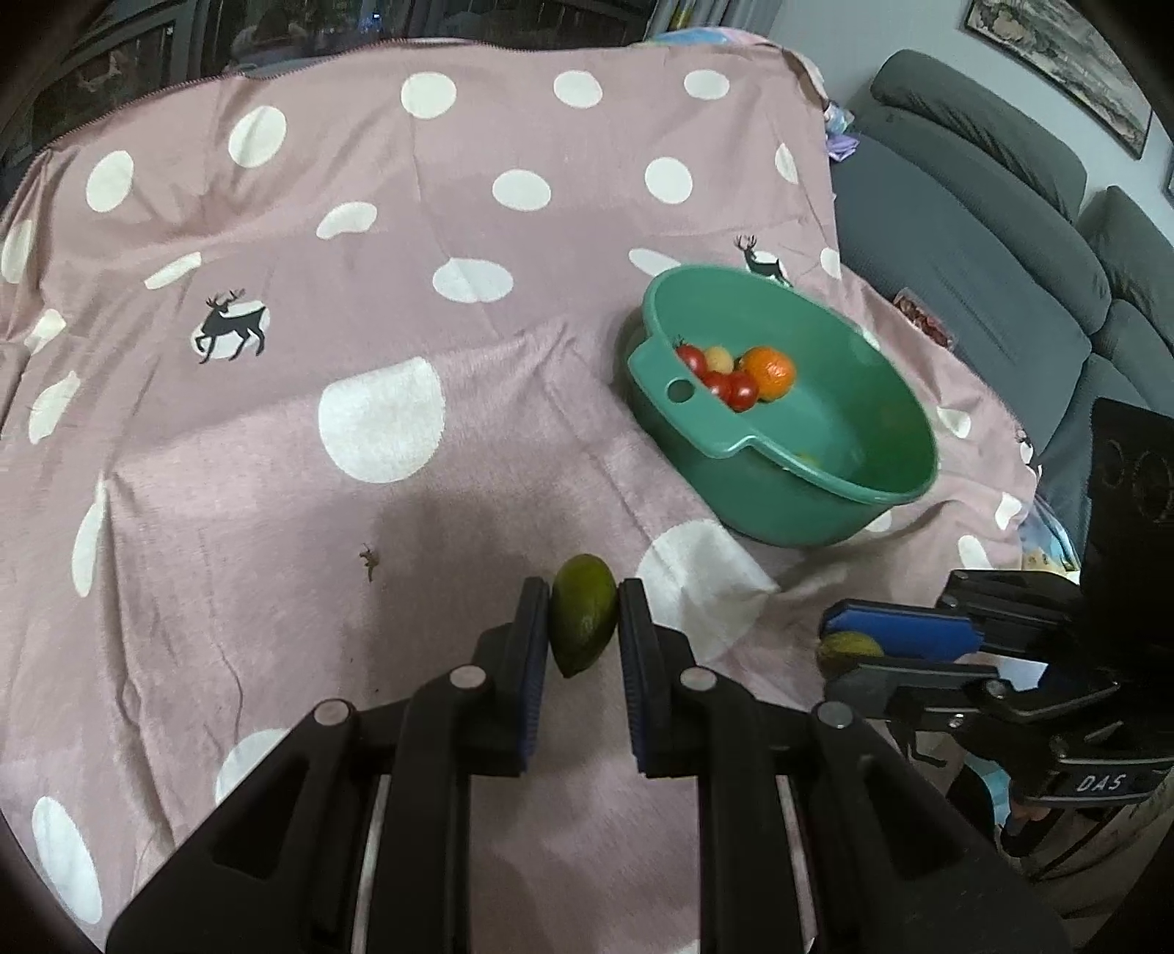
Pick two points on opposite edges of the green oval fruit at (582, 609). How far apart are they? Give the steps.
Physical span ≈ 3.2 cm
Edges: (582, 554), (582, 671)
Span in the image = 671 - 554 = 117 px
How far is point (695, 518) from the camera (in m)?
0.20
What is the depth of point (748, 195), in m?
0.51
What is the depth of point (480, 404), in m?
0.24
